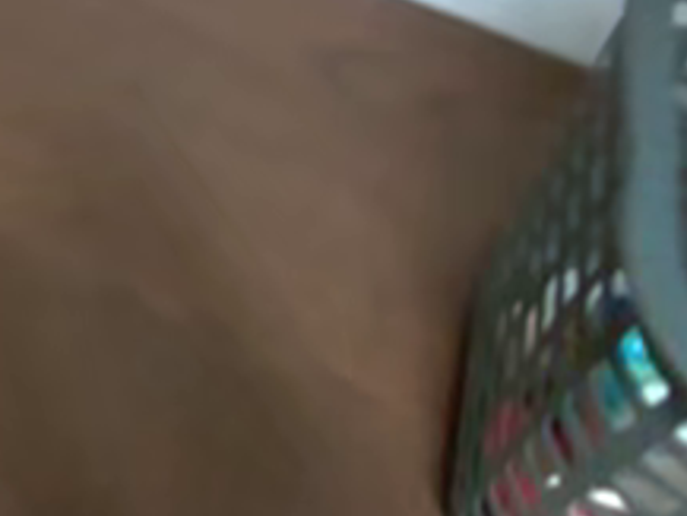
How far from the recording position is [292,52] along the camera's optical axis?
75.5 cm

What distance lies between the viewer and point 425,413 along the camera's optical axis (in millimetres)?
616

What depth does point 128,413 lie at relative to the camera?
1.816 feet

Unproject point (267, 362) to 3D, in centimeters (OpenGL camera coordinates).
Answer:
(-4.6, -6.0, -60.1)

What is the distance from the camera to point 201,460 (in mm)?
553

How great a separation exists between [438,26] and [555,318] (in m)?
0.41

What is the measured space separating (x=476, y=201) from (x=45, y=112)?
0.29 meters

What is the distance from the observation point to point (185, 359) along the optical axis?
0.58 metres

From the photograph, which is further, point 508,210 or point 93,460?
point 508,210

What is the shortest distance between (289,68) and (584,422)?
40.8 cm

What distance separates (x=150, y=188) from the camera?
2.116 feet

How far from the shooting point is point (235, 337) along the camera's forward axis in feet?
1.98

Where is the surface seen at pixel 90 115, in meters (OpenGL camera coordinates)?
(-0.168, 0.094, -0.661)

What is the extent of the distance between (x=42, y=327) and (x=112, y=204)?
0.10 meters

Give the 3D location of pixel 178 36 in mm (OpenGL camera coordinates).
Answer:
(-120, 159, -728)

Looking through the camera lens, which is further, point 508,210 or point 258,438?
point 508,210

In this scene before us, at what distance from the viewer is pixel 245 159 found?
68.2 cm

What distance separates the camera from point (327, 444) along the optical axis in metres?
0.58

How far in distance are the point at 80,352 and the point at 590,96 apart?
0.29 meters

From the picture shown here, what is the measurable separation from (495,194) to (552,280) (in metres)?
0.26
